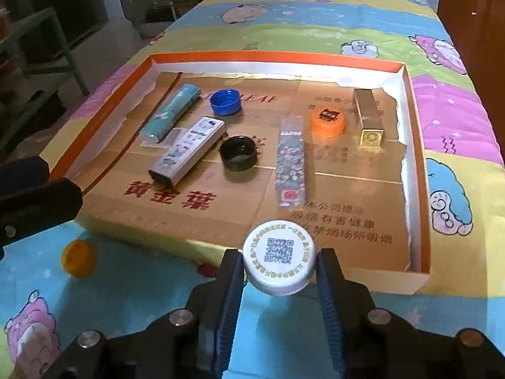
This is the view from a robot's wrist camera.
If the yellow-orange cap seen at (328, 122) slides left in the image, does the sideways gap between it and the blue cap seen at (224, 101) get smaller? Yes.
If a plate must go to the left of both the yellow-orange cap seen at (328, 122) and the blue cap seen at (224, 101) in the image, which one must it go beside, the blue cap seen at (224, 101) or the yellow-orange cap seen at (328, 122)? The blue cap.
If each object's y is its pixel distance from the top edge of the image, which is farther from zero, the blue cap seen at (224, 101) or the white cap seen at (277, 252)? The white cap.
In a camera frame with z pointing forward, is the z-offset from the yellow-orange cap seen at (328, 122) to the white cap seen at (277, 252) positive or negative? Negative.
